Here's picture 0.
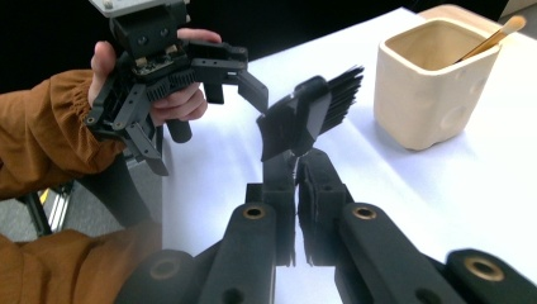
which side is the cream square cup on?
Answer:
Right.
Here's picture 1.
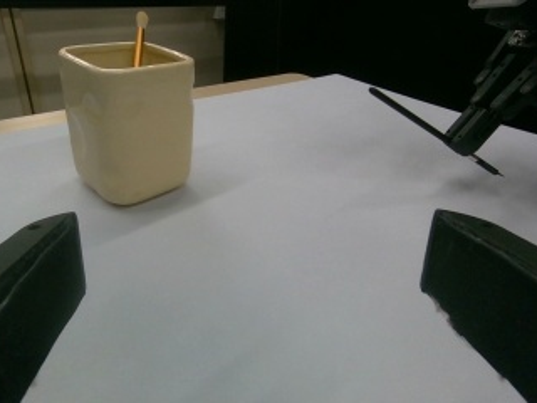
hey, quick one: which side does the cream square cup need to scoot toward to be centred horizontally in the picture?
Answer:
Right.
